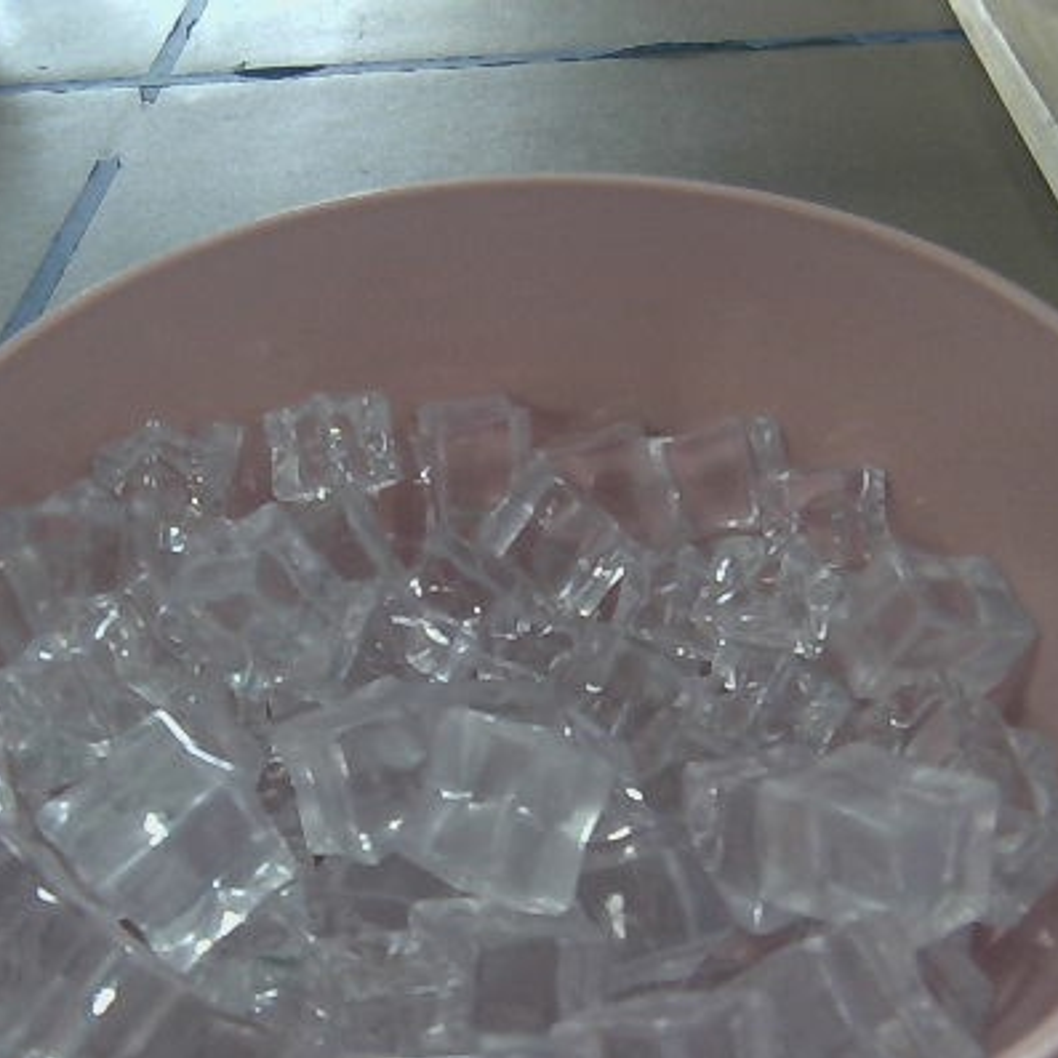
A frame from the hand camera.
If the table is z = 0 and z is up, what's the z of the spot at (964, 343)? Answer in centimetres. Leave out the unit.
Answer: 8.6
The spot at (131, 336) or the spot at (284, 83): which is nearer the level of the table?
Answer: spot at (284, 83)
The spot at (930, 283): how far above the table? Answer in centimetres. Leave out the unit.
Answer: 9.2
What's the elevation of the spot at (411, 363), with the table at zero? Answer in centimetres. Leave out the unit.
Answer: 6.7
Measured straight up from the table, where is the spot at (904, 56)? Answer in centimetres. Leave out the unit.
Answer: 0.0
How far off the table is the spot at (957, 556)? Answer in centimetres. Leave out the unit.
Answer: 5.7
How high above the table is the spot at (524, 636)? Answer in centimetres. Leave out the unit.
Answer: 4.4
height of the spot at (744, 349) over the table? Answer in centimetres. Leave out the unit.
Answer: 6.9
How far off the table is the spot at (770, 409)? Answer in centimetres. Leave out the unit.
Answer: 5.9
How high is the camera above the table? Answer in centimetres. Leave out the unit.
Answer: 21.4
